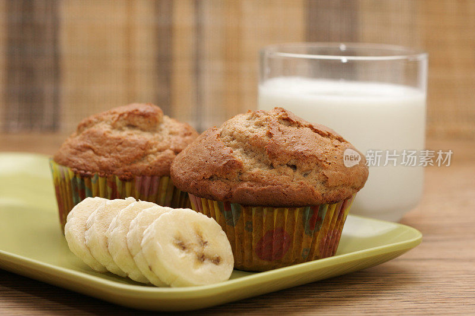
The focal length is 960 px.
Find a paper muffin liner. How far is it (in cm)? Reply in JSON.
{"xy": [276, 232], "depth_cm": 37.2}
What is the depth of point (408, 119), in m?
0.450
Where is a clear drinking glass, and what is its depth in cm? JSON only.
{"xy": [358, 108], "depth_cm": 44.0}
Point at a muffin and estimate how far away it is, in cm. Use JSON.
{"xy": [272, 186], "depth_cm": 36.3}
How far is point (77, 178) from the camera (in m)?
0.420
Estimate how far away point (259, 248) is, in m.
0.376
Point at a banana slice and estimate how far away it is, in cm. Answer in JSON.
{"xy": [187, 249], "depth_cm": 33.9}
